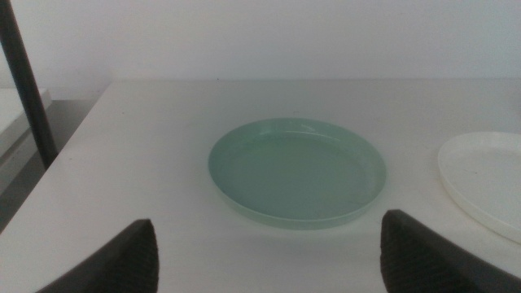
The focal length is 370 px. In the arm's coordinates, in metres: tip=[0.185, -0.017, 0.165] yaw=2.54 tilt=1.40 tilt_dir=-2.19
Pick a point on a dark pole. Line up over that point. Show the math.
Dark pole: pixel (25, 82)
Spot straight below the gripper: below the picture
Error right in the picture ≈ -0.235 m
Error up in the picture ≈ 0.269 m
Picture right, in the arm's axes = (cos(yaw), sin(yaw)) = (cos(2.54), sin(2.54)) = (-0.824, 0.566)
Picture up, in the arm's axes = (-sin(yaw), cos(yaw)) = (-0.566, -0.824)
Move = error right × picture right + error up × picture up = -0.235 × (-0.824, 0.566) + 0.269 × (-0.566, -0.824) = (0.041, -0.355) m
Goal = tip + move = (0.185, -0.017) + (0.041, -0.355) = (0.226, -0.372) m
Length of the move = √(0.041² + (-0.355)²) = 0.357 m
Lined up already (within 0.02 m)? 0.357 ≥ 0.02, so no
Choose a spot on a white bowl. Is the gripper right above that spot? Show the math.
White bowl: pixel (484, 183)
Spot straight below the gripper: below the picture
Error right in the picture ≈ 0.245 m
Error up in the picture ≈ 0.229 m
Picture right, in the arm's axes = (cos(yaw), sin(yaw)) = (cos(2.54), sin(2.54)) = (-0.824, 0.566)
Picture up, in the arm's axes = (-sin(yaw), cos(yaw)) = (-0.566, -0.824)
Move = error right × picture right + error up × picture up = 0.245 × (-0.824, 0.566) + 0.229 × (-0.566, -0.824) = (-0.331, -0.050) m
Goal = tip + move = (0.185, -0.017) + (-0.331, -0.050) = (-0.146, -0.067) m
Length of the move = √((-0.331)² + (-0.050)²) = 0.335 m
Lined up (within 0.02 m)? 0.335 ≥ 0.02, so no
